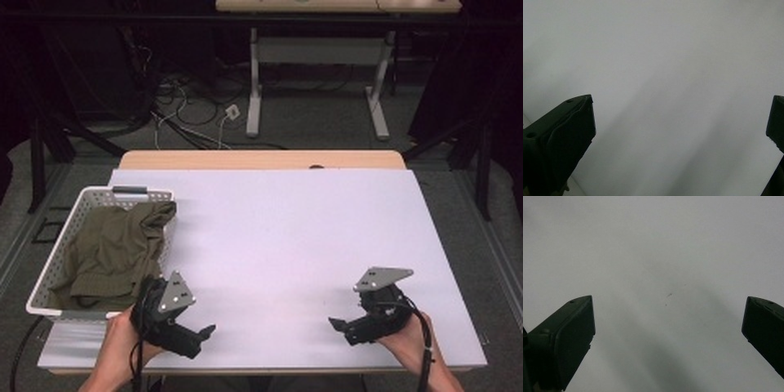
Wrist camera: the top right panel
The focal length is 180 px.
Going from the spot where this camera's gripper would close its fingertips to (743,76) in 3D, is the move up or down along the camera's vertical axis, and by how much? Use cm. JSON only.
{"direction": "up", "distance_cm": 3.2}

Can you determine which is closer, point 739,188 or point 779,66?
point 739,188

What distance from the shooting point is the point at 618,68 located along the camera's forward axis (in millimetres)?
228

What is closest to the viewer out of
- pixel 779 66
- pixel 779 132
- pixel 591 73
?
pixel 779 132

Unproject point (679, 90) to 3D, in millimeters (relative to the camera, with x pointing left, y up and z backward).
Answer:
(-30, 9, -199)

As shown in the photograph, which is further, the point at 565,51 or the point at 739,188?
the point at 565,51

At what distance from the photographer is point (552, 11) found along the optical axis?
0.298 m

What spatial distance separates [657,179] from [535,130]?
0.128 meters

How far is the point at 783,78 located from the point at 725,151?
104 millimetres

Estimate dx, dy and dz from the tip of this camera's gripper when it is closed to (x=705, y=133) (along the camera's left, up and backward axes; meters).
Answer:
(-0.034, -0.028, -0.062)

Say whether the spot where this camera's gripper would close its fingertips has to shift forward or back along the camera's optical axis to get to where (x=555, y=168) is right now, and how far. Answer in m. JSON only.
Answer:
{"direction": "back", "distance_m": 0.046}

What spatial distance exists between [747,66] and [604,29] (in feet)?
0.652

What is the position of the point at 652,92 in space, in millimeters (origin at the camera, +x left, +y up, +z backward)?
(1, 6, -205)

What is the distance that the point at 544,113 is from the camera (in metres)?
0.221

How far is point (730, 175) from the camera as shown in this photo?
6.12 inches

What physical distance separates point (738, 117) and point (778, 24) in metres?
0.138

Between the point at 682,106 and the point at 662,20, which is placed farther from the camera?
the point at 662,20

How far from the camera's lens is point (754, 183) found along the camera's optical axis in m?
0.149

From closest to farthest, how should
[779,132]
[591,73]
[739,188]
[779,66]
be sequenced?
[779,132]
[739,188]
[779,66]
[591,73]

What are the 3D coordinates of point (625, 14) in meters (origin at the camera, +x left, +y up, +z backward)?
(0.041, 0.124, -0.265)

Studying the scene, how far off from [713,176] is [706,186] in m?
0.010

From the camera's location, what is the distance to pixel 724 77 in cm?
19.5

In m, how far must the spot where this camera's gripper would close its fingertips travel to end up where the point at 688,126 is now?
0.074

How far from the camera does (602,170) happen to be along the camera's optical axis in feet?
0.591

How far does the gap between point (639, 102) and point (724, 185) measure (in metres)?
0.118

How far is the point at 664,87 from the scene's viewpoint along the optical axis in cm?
20.4

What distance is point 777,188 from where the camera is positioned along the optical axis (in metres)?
0.145
